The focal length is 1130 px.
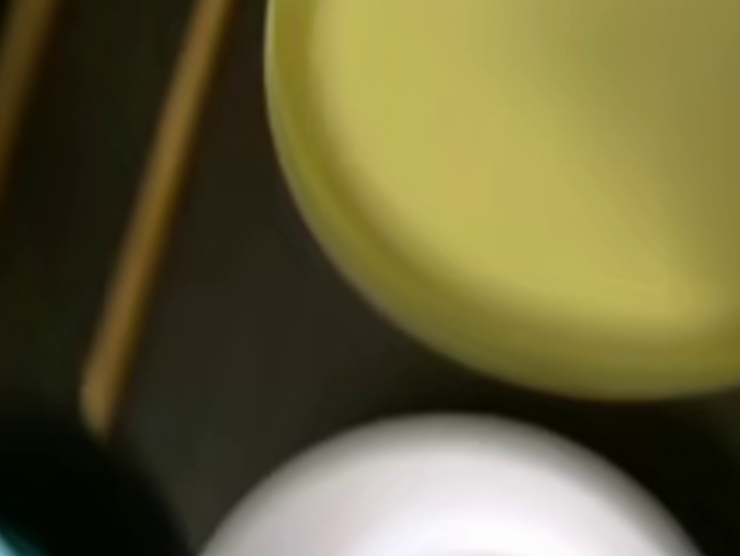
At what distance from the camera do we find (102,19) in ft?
1.093

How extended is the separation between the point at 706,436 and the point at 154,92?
0.177 meters

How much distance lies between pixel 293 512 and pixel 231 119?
0.382 feet

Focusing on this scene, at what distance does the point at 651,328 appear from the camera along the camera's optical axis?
0.921 ft

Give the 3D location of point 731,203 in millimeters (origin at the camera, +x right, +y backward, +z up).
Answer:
(89, -285, 18)

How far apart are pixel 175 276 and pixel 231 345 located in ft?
0.085

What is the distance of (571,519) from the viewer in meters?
0.259

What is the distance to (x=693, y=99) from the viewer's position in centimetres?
29.3

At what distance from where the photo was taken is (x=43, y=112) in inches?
12.99

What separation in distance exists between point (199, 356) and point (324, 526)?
0.216 ft

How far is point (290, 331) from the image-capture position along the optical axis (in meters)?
0.302

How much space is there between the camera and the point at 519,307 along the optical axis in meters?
0.289

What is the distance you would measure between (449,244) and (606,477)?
75 millimetres

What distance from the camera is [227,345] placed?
30.4 cm

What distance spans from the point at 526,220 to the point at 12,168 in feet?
0.492

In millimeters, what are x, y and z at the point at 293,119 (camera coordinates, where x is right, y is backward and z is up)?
(-20, -299, 41)

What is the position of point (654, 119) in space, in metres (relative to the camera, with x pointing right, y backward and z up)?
(0.072, -0.294, 0.040)

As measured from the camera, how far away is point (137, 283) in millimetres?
313
